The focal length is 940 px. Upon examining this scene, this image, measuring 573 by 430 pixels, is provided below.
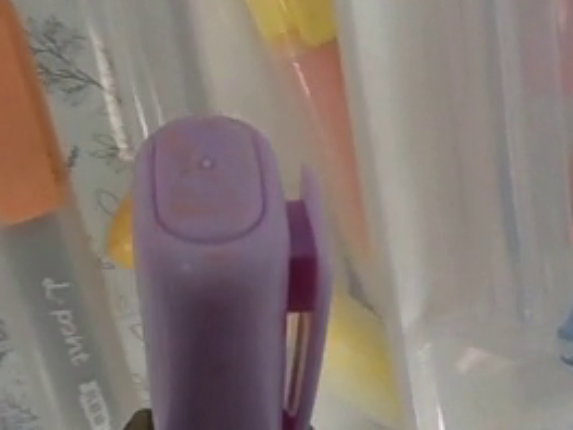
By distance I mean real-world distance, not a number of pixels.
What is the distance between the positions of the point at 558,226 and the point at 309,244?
3.98 inches

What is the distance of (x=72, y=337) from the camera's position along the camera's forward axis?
0.206 m

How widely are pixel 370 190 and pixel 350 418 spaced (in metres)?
0.097

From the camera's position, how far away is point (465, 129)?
0.179 meters

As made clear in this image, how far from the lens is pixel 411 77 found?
175 mm

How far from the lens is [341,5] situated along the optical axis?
174mm

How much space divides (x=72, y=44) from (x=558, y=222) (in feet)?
0.538

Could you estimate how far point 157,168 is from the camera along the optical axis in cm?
8.7

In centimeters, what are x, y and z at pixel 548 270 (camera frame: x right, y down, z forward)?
(5.0, 1.1, 18.5)

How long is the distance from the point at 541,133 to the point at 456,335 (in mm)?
42

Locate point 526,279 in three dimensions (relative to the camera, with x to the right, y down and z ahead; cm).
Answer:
(4.6, 1.3, 18.5)

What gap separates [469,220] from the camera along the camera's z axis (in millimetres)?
183

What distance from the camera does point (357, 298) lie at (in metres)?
0.239

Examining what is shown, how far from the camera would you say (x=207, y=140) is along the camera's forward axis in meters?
0.091

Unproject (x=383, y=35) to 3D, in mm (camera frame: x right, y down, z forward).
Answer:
(17, -31, 173)

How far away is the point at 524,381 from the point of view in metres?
0.189

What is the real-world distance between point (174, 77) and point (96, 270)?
0.364ft
